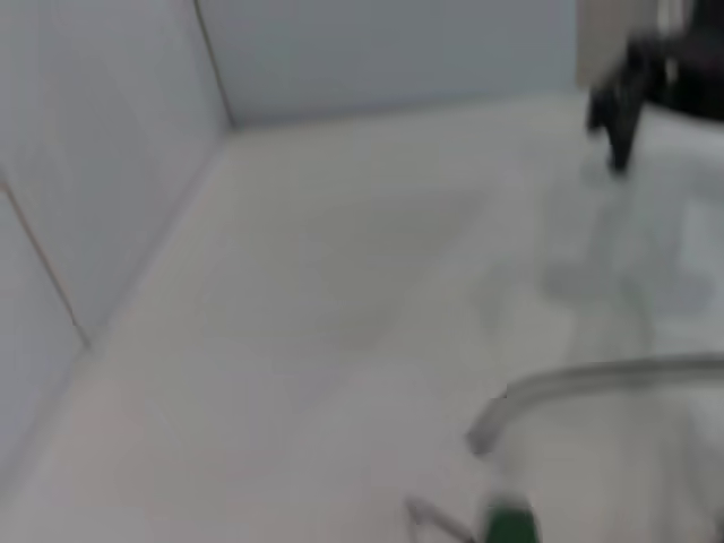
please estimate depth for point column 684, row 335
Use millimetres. 426 millimetres.
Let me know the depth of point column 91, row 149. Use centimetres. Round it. 48 centimetres.
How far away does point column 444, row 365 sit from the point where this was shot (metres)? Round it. 0.44 metres.
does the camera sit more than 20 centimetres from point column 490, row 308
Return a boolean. True
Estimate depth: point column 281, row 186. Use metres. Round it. 0.67 metres.
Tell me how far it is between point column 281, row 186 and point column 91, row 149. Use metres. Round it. 0.22 metres.
